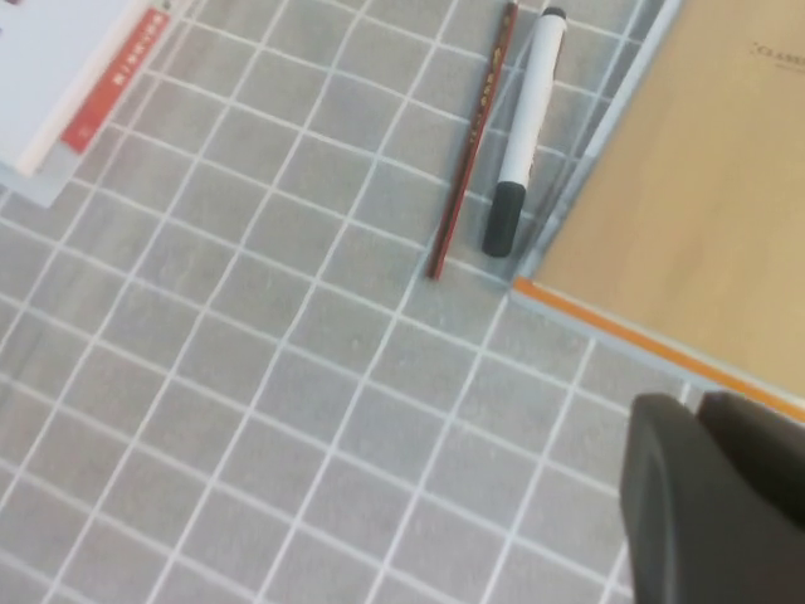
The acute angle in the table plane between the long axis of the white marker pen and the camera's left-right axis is 76°.
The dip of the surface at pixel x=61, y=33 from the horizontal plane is 2°.
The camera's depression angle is 71°.
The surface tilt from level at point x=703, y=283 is 3°.
